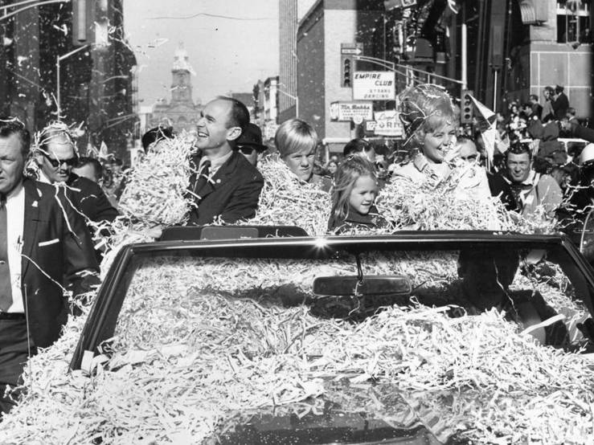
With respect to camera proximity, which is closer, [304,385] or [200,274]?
[304,385]

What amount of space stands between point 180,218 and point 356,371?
6.10 feet

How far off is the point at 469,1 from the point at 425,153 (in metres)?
45.9

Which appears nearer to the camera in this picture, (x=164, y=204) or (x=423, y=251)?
(x=423, y=251)

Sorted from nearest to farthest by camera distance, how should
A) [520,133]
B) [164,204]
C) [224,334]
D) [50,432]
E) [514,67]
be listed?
[50,432]
[224,334]
[164,204]
[520,133]
[514,67]

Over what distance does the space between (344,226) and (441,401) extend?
218cm

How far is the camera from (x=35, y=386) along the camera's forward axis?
11.9 ft

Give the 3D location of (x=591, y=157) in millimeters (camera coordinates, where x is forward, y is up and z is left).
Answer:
(7813, 476, -2169)

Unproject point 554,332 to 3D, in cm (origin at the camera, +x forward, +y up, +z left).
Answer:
(413, -43, -100)

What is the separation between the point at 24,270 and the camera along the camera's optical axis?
5.23 metres

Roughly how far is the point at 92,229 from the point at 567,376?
14.5ft

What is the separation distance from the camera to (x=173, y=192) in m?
5.26

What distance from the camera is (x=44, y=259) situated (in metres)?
5.36

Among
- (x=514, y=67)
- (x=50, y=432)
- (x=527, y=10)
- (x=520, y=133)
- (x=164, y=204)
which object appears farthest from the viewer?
(x=514, y=67)

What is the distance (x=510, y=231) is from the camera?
4308 mm

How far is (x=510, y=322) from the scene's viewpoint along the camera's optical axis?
4066mm

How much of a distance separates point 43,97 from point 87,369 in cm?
7673

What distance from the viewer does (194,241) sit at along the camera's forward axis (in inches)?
156

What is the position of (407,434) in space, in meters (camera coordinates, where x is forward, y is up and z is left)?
(2.93, -0.59, -0.30)

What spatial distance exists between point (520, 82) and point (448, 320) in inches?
1558

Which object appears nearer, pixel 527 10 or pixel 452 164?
pixel 452 164

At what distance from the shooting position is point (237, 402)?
327 cm

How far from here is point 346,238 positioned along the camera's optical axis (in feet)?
12.9
